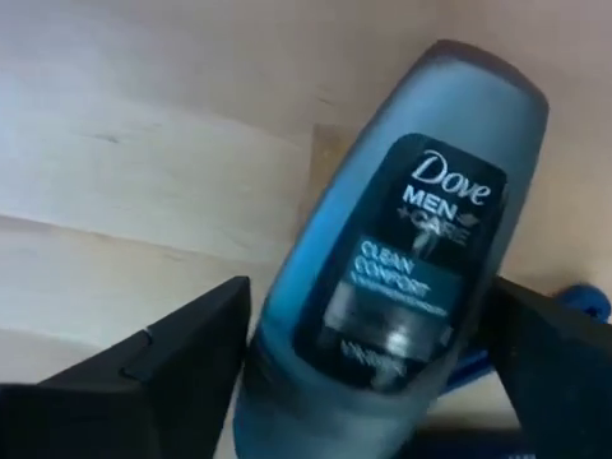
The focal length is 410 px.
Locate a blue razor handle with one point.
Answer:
(573, 302)

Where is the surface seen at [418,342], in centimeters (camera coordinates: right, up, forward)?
(2.2, -2.2, 8.0)

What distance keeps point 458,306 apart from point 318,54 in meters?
0.066

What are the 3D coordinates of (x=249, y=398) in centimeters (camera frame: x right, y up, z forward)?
(-1.3, -3.8, 9.5)

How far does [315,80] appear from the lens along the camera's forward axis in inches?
4.02

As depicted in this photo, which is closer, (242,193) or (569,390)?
(569,390)

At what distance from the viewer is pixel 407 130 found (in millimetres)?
80

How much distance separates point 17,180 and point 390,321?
0.401 ft

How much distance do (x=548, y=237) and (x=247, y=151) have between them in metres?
0.083

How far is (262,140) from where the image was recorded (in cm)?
11.1

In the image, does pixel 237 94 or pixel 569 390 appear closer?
pixel 569 390

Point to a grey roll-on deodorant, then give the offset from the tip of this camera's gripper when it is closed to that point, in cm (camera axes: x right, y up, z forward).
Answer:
(399, 242), offset (0.0, 1.6, -2.9)

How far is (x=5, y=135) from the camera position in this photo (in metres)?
0.127

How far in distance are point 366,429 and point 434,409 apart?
0.193ft

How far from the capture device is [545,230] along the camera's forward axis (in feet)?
0.343

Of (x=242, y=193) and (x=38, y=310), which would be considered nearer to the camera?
(x=242, y=193)

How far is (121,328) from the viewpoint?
149 mm

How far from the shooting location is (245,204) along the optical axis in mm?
120

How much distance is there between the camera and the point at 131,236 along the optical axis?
0.132 metres
